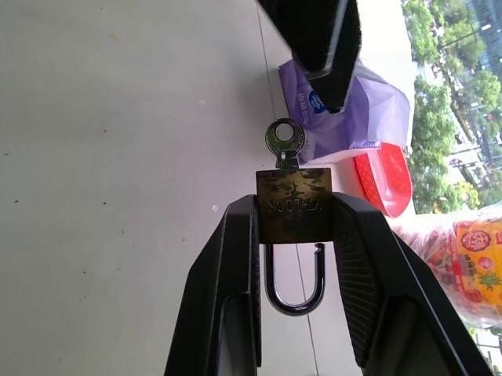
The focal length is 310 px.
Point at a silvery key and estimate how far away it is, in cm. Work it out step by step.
Location: (284, 144)
Opposite edges: (266, 143), (303, 143)
Size in pixels = 303 - 266 = 37 px
Real size ~ 1.3 cm
Depth = focal length * real size / size in pixels = 310 * 1.3 / 37 = 10.9 cm
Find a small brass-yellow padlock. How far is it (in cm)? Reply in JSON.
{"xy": [293, 204], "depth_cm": 9.6}
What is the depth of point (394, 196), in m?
0.454
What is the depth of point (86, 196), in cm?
19.3
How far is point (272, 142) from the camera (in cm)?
10.9
